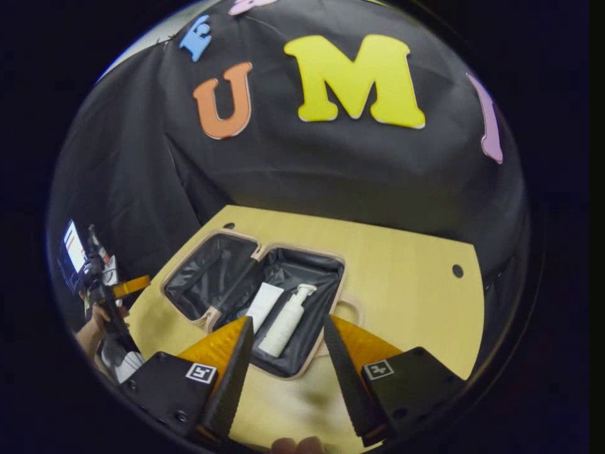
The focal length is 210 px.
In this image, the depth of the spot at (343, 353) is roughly 89 millimetres.
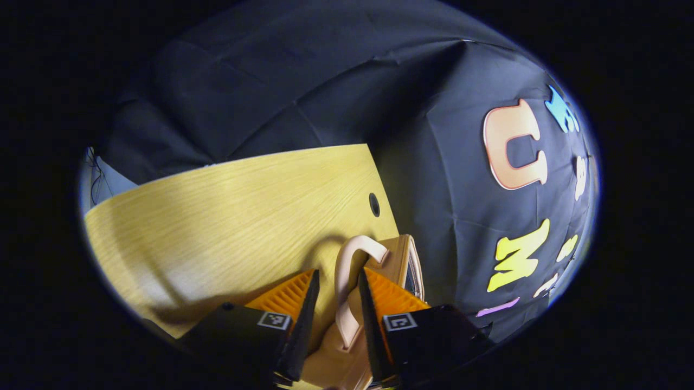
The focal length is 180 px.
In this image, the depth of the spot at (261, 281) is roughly 82 millimetres.
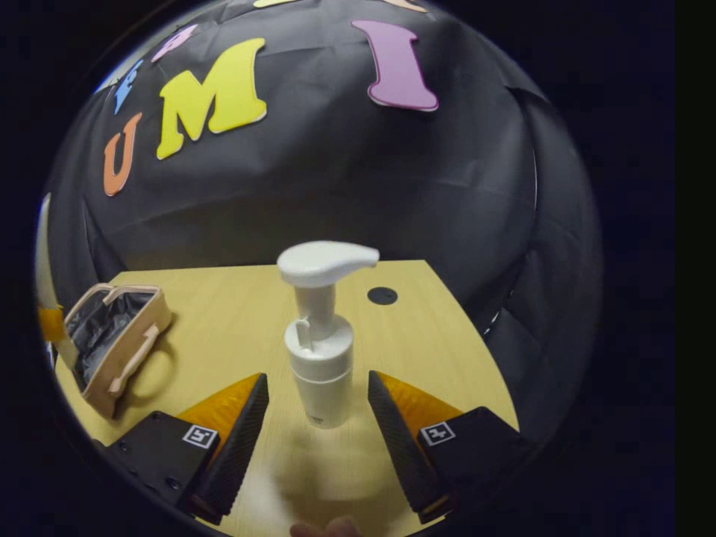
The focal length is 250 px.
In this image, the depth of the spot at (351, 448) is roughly 200 millimetres.
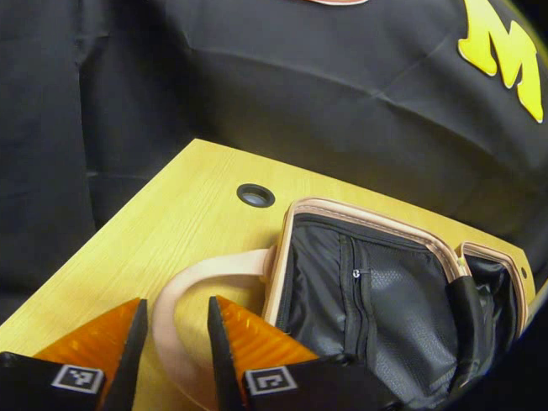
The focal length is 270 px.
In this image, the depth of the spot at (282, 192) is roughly 362 millimetres.
